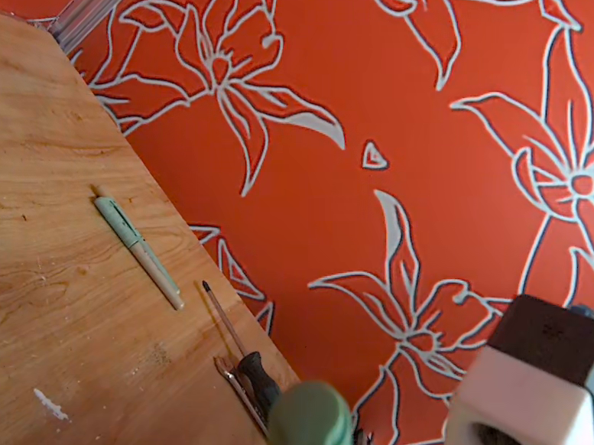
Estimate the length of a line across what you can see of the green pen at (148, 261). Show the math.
Actual size ≈ 14.3 cm
Endpoints: (97, 193), (182, 306)
Size in the image = √((182 − 97)² + (306 − 193)²) = 141 px
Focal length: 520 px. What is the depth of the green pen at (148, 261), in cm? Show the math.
Distance = focal length × actual size ÷ size in the image = 520 × 14.3 ÷ 141 = 52.7 cm
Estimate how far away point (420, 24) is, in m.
0.73
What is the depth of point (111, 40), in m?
0.81
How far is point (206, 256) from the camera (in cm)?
69.7
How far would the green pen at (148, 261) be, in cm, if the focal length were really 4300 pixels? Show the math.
Distance = focal length × actual size ÷ size in the image = 4300 × 14.3 ÷ 141 = 436.1 cm
